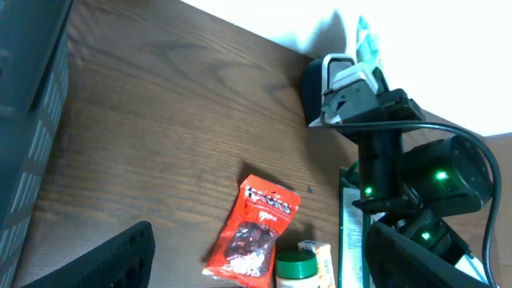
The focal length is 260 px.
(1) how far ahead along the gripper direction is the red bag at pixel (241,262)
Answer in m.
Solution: Roughly 0.187 m.
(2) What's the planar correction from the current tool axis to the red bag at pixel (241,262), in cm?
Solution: Left 2.4 cm, down 24.3 cm.
